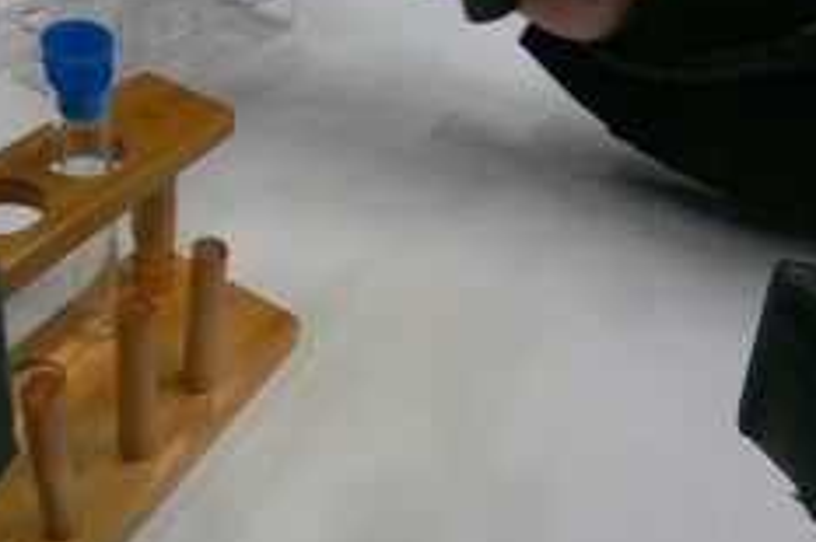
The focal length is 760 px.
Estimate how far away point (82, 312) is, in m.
0.240
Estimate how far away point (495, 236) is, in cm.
33.7
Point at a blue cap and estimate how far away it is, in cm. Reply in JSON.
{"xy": [75, 40], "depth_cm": 17.6}
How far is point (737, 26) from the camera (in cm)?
30.1
